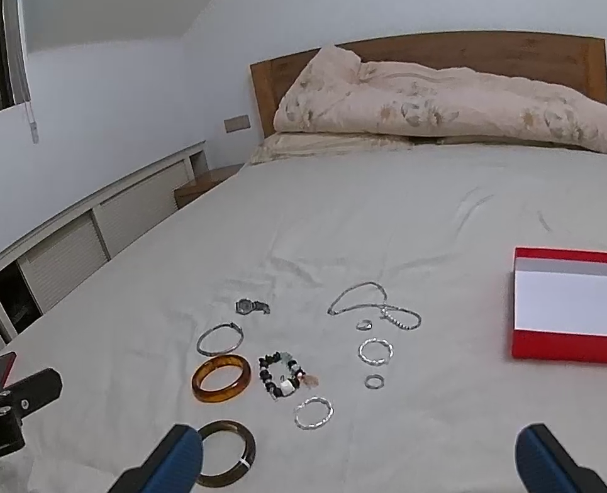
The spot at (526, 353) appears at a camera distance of 34.0 centimeters.
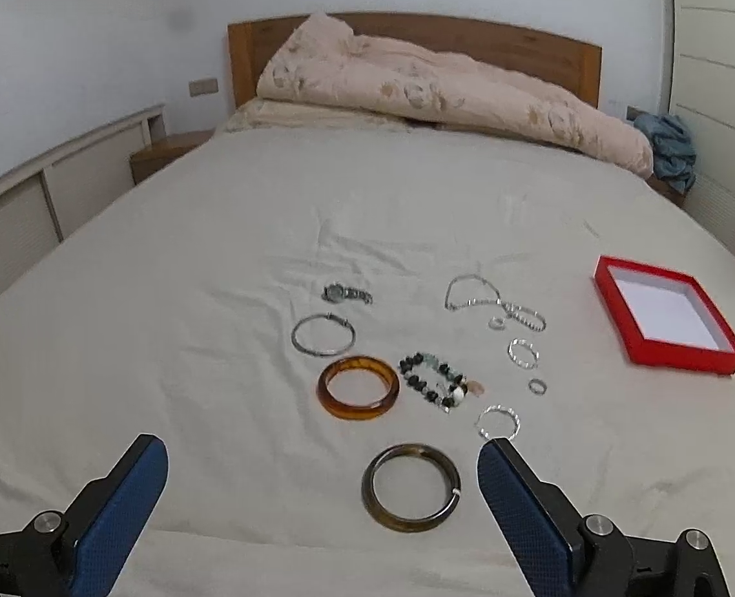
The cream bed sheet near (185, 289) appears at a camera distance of 49.8 centimeters.
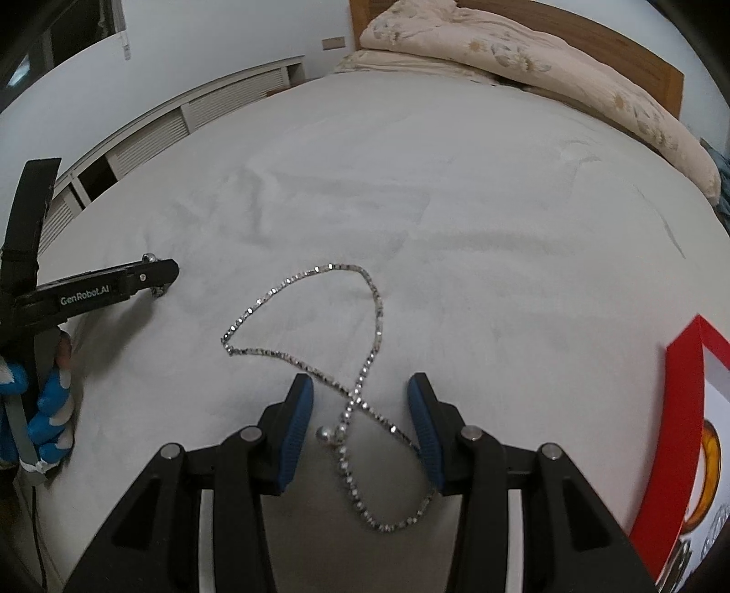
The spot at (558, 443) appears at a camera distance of 9.1 centimeters.
